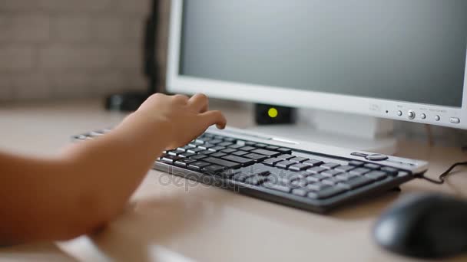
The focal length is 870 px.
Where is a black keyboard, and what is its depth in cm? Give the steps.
Location: (283, 169)
Endpoints: (77, 139), (422, 172)
Size in the image = √((422 − 77)² + (172 − 139)²) = 347 px
True size ≈ 34.3 cm
Depth = focal length × true size / size in the image = 870 × 34.3 / 347 = 86.0 cm
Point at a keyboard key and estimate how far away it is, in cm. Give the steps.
Location: (326, 193)
Endpoints: (308, 196), (345, 189)
Size in the image = √((345 − 308)² + (196 − 189)²) = 38 px
True size ≈ 3.4 cm
Depth = focal length × true size / size in the image = 870 × 3.4 / 38 = 77.8 cm
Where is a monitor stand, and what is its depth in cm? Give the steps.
Location: (338, 131)
Endpoints: (250, 128), (395, 137)
Size in the image = √((395 − 250)² + (137 − 128)²) = 145 px
True size ≈ 18.4 cm
Depth = focal length × true size / size in the image = 870 × 18.4 / 145 = 110.4 cm
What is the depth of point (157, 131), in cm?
83.3
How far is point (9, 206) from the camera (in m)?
0.700
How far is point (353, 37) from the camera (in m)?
1.020
